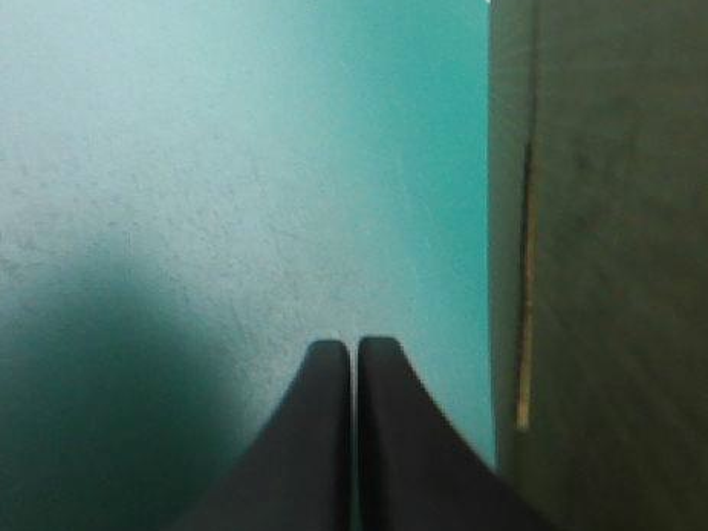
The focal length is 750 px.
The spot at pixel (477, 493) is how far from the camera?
3.0 in.
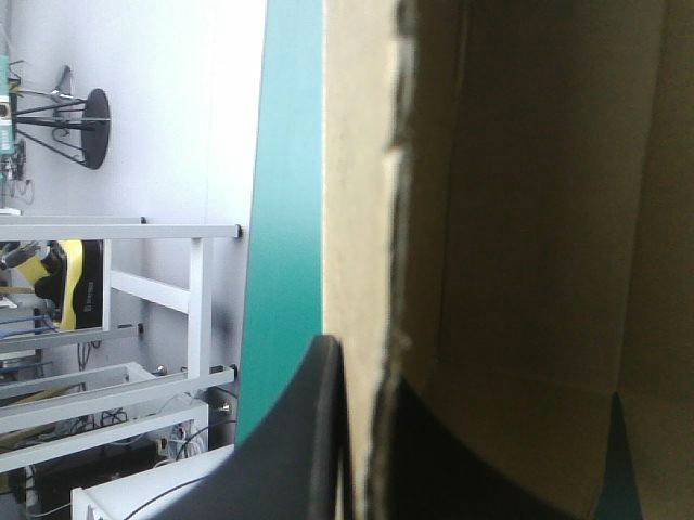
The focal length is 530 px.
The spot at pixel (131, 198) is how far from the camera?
104.7 in.
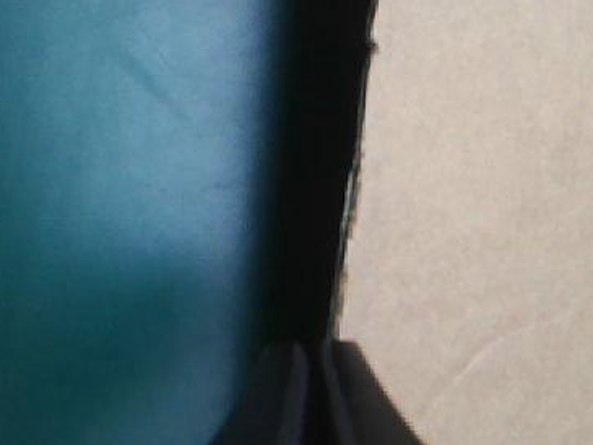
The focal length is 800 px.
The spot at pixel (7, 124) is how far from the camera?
5.9 in.
